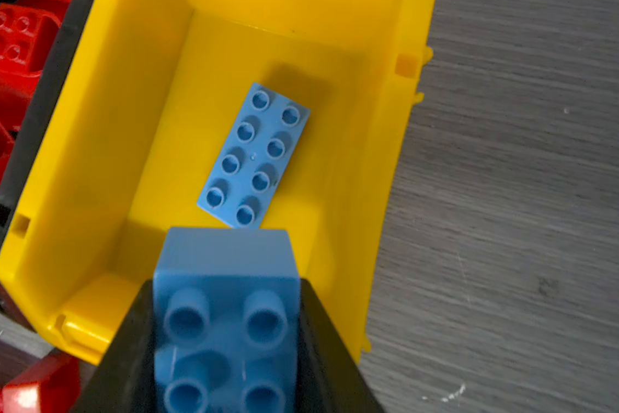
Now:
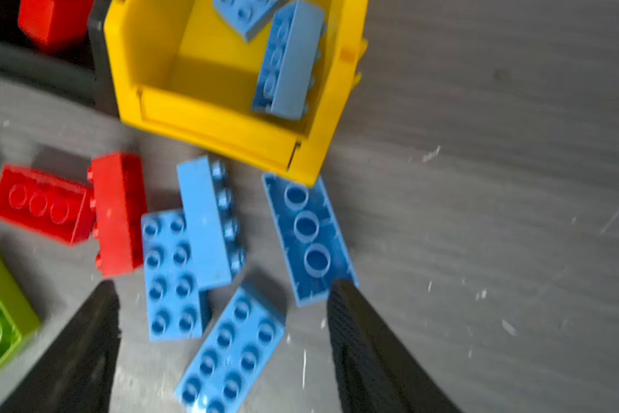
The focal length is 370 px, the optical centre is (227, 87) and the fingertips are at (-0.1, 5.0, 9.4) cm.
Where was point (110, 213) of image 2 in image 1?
out of view
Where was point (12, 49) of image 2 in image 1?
out of view
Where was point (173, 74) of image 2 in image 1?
[120, 249]
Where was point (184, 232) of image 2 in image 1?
out of view
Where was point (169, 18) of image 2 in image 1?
[110, 195]
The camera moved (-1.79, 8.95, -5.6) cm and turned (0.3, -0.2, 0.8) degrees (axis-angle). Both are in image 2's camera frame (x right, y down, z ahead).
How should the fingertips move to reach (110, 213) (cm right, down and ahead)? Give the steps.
In image 1: out of view, so can't triangulate
Depth by eye ≈ 21.6 cm
Right of the camera ≈ -6.8 cm
Down from the camera ≈ 6.9 cm
From the fingertips = (right, down, depth) - fingertips = (-6.8, 6.9, 21.6) - (-0.1, 5.0, 9.4) = (-6.7, 1.9, 12.2) cm
Between the fingers? no
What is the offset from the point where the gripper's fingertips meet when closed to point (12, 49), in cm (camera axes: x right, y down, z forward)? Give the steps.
In image 1: out of view, so can't triangulate
Depth by eye ≈ 23.1 cm
Right of the camera = (x - centre x) · depth / focal length = (12 - 227) · 23.1 / 370 = -13.4 cm
Down from the camera = (y - centre y) · depth / focal length = (49 - 87) · 23.1 / 370 = -2.4 cm
From the fingertips = (right, down, depth) - fingertips = (-13.4, -2.4, 23.1) - (-0.1, 5.0, 9.4) = (-13.3, -7.4, 13.7) cm
Between the fingers? no
